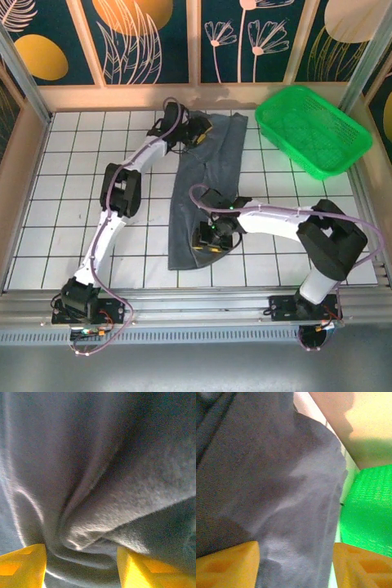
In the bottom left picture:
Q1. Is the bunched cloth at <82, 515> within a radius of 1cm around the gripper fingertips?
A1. Nope.

